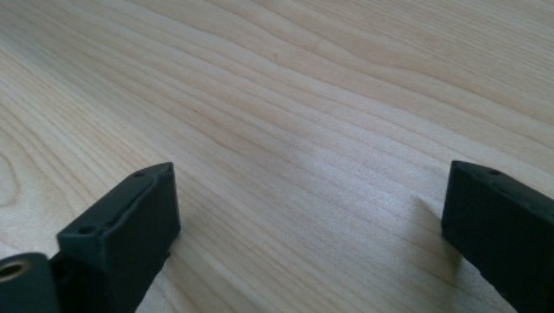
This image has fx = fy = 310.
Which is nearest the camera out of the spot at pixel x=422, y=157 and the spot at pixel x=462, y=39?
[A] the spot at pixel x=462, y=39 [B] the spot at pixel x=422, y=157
B
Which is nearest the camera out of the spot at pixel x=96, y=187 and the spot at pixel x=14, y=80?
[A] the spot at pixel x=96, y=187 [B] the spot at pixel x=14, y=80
A
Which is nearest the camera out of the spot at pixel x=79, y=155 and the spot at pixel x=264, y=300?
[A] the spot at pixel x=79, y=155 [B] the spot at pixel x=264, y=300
B
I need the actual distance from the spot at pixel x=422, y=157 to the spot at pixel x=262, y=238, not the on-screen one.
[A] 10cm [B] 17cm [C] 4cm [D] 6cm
D
